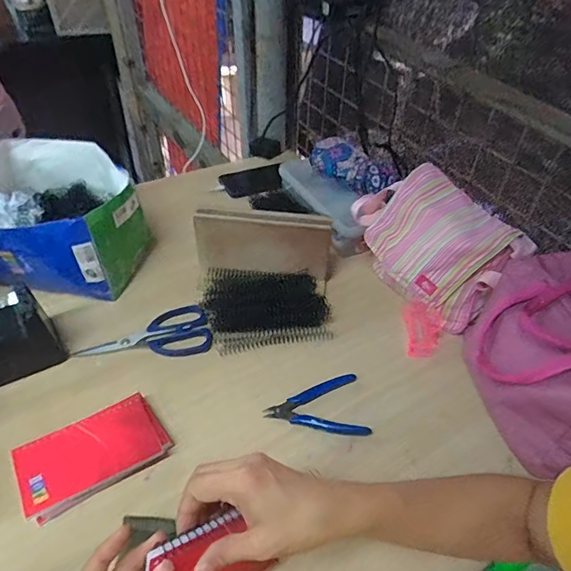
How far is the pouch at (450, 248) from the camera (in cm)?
67.9
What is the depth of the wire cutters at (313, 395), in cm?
56.5
